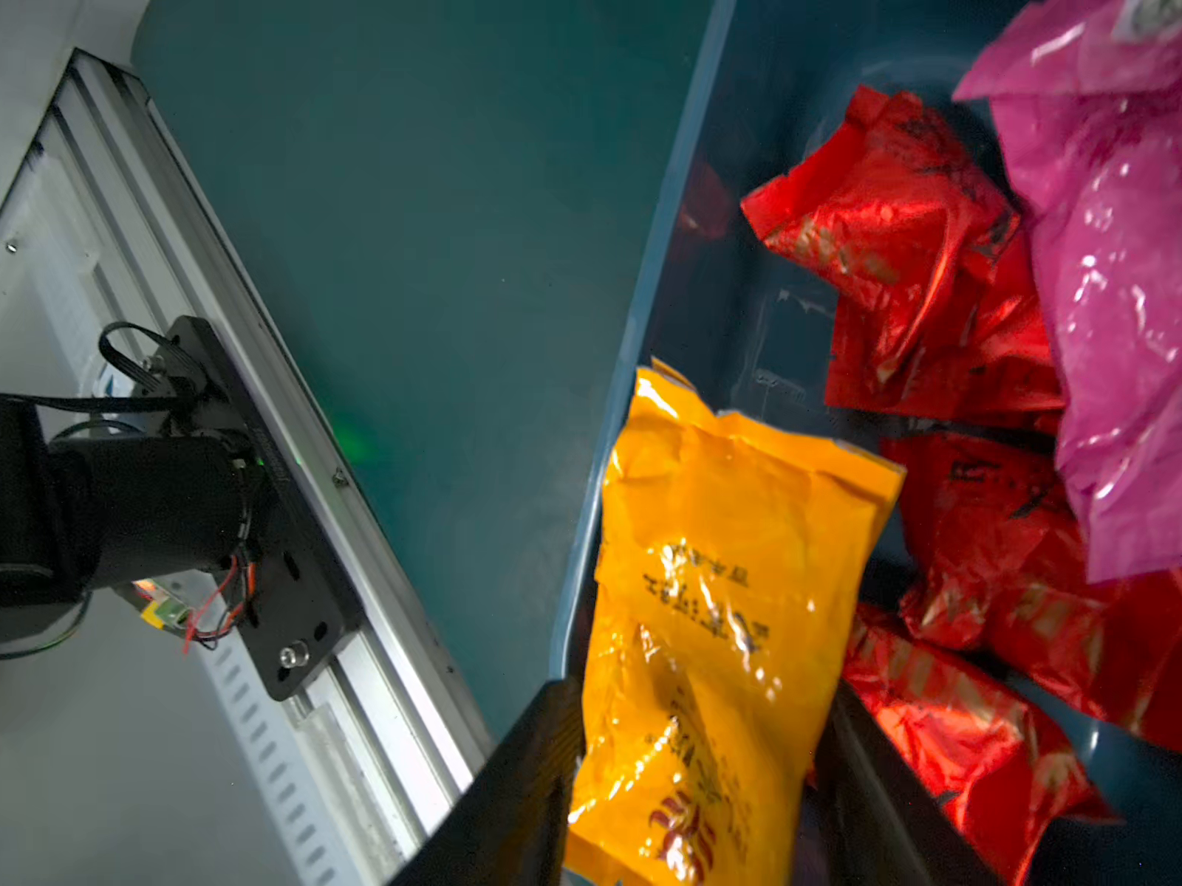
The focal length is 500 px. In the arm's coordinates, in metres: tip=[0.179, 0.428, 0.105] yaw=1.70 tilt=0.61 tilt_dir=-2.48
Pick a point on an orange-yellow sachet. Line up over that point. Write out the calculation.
Orange-yellow sachet: at (715, 583)
Spot straight below the gripper: (669, 722)
Gap right in the image ≈ 0.010 m
Gap up in the image ≈ 0.026 m
Image right, in the arm's axes = (cos(yaw), sin(yaw)) = (cos(1.70), sin(1.70)) = (-0.129, 0.992)
Image up, in the arm's axes = (-sin(yaw), cos(yaw)) = (-0.992, -0.129)
Move = gap right × image right + gap up × image up = 0.010 × (-0.129, 0.992) + 0.026 × (-0.992, -0.129) = (-0.027, 0.007) m
New position = tip + move = (0.179, 0.428) + (-0.027, 0.007) = (0.152, 0.435) m
Distance to move = √((-0.027)² + 0.007²) = 0.028 m
Already lined up (within 0.02 m)? 0.028 ≥ 0.02, so no
